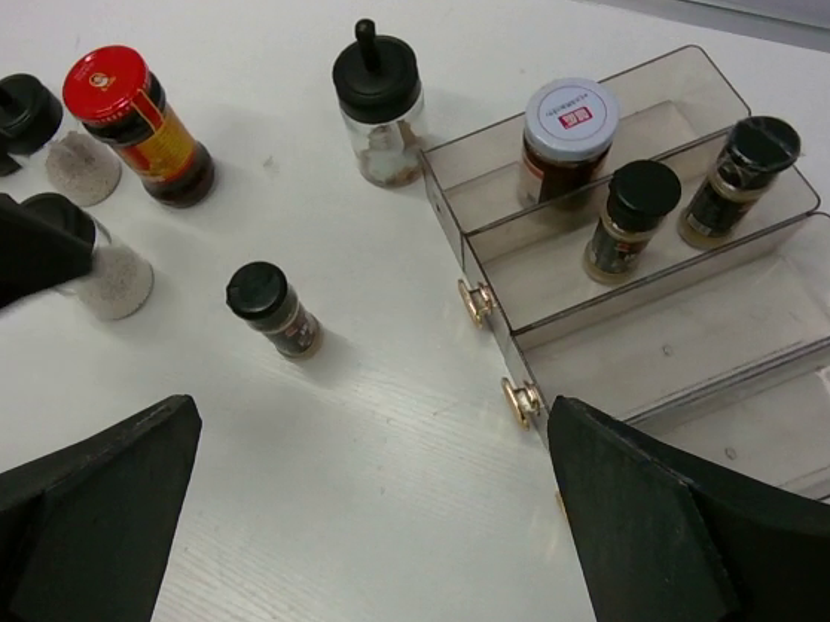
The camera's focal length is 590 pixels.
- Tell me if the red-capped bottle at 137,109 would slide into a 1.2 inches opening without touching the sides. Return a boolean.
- false
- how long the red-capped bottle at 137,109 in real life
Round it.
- 6 inches
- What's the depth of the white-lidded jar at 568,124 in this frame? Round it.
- 15 inches
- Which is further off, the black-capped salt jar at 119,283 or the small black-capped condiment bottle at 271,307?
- the black-capped salt jar
